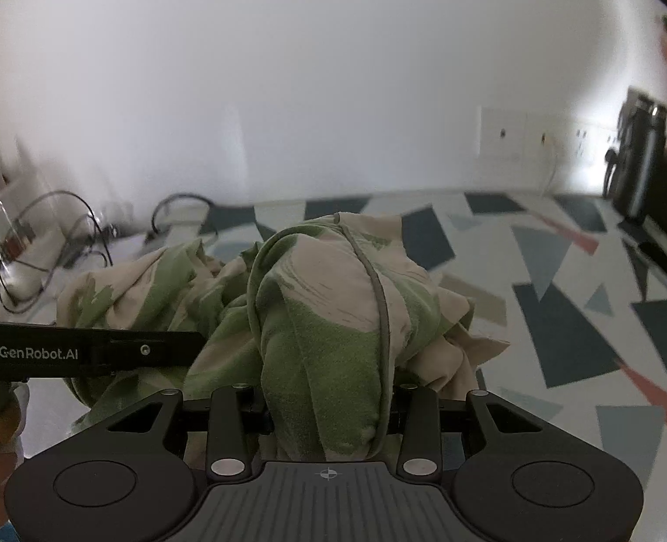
Which sits closer to the camera, the tablecloth at pixel (558, 321) or the spot at (552, 387), in this frame? Reply in plain English.
That would be the spot at (552, 387).
Find the depth of the spot at (211, 64). Reply in plain English.
Looks like 16.1 inches.
Any idea how far the spot at (255, 161) is from the tablecloth at pixel (558, 321)? Reply in plain English.
Straight line: 20.2 inches.
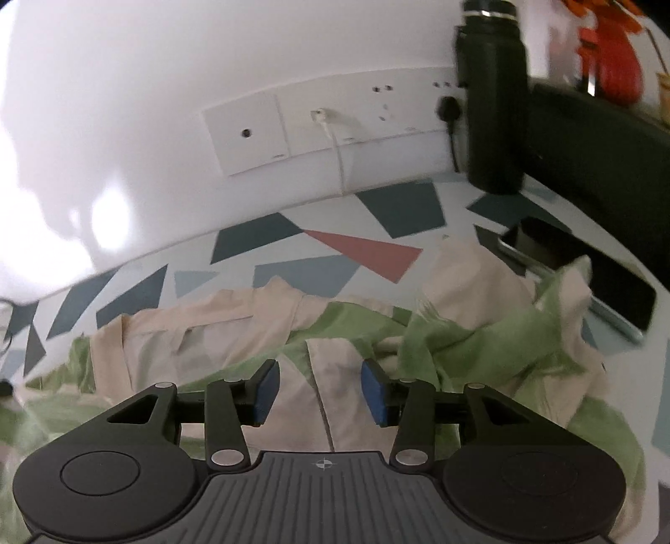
Find the depth of the black bottle at pixel (494, 105). Reply in plain English.
Looks like 10.9 inches.
Any idea how far the spot at (524, 182) is from the wall sockets at pixel (327, 121)? Reply in plain English.
Straight line: 11.3 inches.
